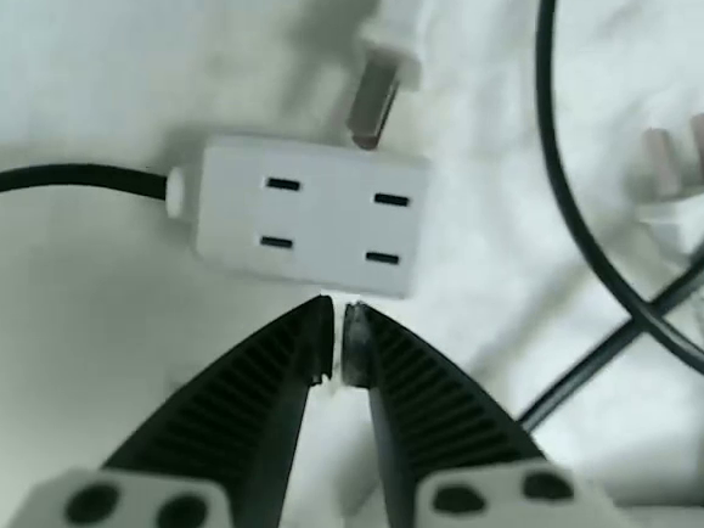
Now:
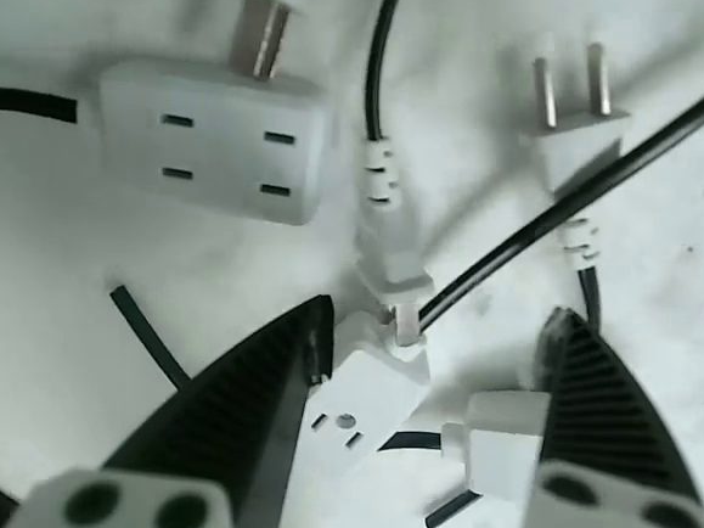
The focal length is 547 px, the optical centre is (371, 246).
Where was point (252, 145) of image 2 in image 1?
[361, 209]
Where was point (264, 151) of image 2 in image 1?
[374, 215]
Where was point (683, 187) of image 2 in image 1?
out of view
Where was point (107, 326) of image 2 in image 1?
hidden
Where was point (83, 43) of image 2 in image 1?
[178, 120]
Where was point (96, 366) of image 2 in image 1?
hidden
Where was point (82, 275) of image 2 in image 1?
[133, 385]
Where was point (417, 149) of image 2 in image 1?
[524, 225]
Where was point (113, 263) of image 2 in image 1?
[173, 368]
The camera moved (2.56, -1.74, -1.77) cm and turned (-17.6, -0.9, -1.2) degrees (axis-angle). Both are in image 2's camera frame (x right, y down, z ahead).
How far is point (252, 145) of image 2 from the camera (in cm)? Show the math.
Match in image 1: (361, 209)
Lens distortion: small
Without the rotation = (361, 209) rotated by (17.6, 0.9, 1.2) degrees = (372, 31)
Disparity in x = 372 - 252 = 120 px
Pixels from centre = 372 - 371 = 1 px
Depth = (focal length * move right - pixels from centre * move ahead) / disparity = (547 * 2.56 - 1 * (-1.77)) / 120 = (1400.32 - (-1.77)) / 120 = 1402.09 / 120 = 11.7 cm
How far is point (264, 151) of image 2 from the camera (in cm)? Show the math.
Match in image 1: (374, 215)
Lens distortion: small
Without the rotation = (374, 215) rotated by (17.6, 0.9, 1.2) degrees = (386, 38)
Disparity in x = 386 - 264 = 122 px
Pixels from centre = 386 - 371 = 15 px
Depth = (focal length * move right - pixels from centre * move ahead) / disparity = (547 * 2.56 - 15 * (-1.77)) / 122 = (1400.32 - (-26.55)) / 122 = 1426.87 / 122 = 11.7 cm
